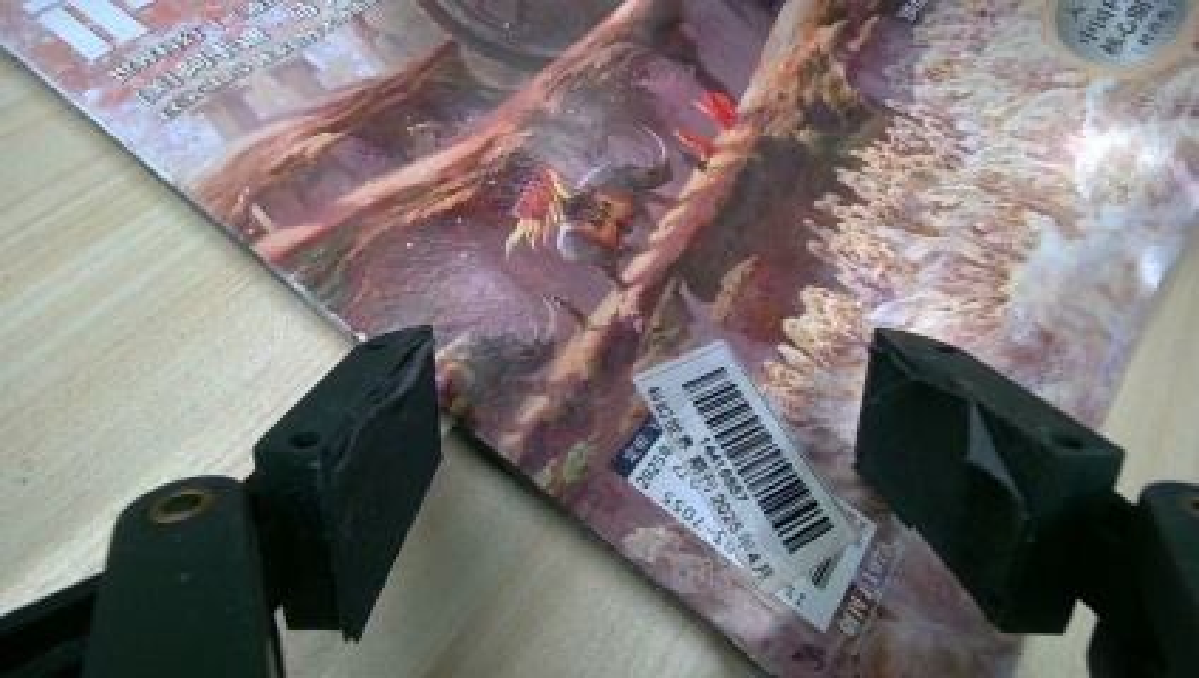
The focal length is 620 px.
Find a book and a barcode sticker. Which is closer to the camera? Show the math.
Book: at (615, 185), depth ≈ 12.9 cm
Barcode sticker: at (773, 504), depth ≈ 9.9 cm
Comparison: 9.9 < 12.9
Closer: barcode sticker
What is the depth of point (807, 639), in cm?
9.1
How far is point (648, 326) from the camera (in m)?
0.112
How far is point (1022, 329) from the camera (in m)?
0.124
